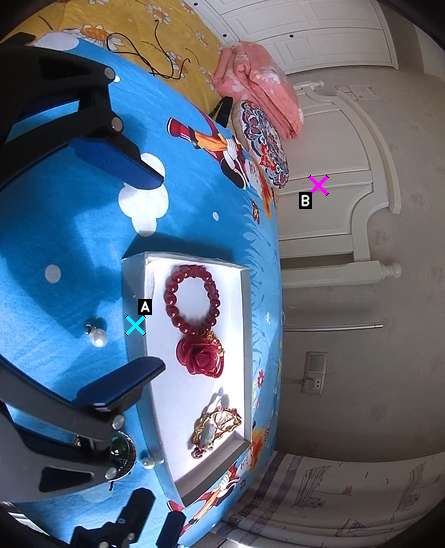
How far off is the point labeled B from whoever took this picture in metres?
Approximately 0.839m
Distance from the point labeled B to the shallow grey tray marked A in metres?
Approximately 0.972m
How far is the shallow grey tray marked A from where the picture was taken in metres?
Approximately 0.143m
